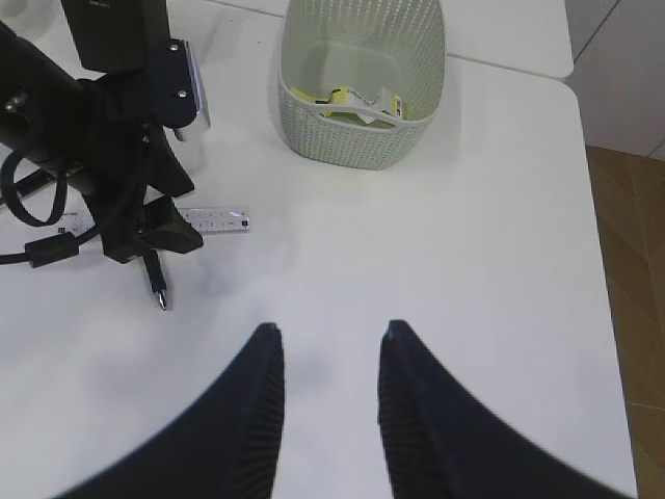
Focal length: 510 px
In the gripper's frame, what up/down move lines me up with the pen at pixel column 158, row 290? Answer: down by 0.144 m
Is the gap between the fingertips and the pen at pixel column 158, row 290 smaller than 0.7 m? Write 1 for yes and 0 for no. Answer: 1
